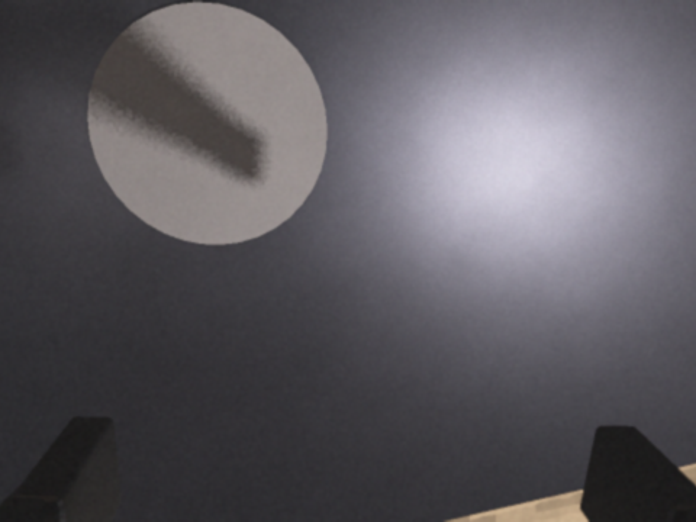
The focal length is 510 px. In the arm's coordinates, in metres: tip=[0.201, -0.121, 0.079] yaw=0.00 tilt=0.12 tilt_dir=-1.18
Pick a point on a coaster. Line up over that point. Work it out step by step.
Coaster: pixel (208, 123)
Where the gripper would land: (312, 220)
Error right in the picture ~ -0.044 m
Error up in the picture ~ 0.042 m
Picture right, in the arm's axes = (cos(yaw), sin(yaw)) = (cos(0.00), sin(0.00)) = (1.000, 0.000)
Picture up, in the arm's axes = (-sin(yaw), cos(yaw)) = (0.000, 1.000)
Move = error right * picture right + error up * picture up = -0.044 * (1.000, 0.000) + 0.042 * (0.000, 1.000) = (-0.044, 0.042) m
Goal = tip + move = (0.201, -0.121) + (-0.044, 0.042) = (0.157, -0.079) m
Length of the move = sqrt((-0.044)**2 + 0.042**2) = 0.061 m
Lined up before the move (within 0.02 m)? 0.061 >= 0.02, so no
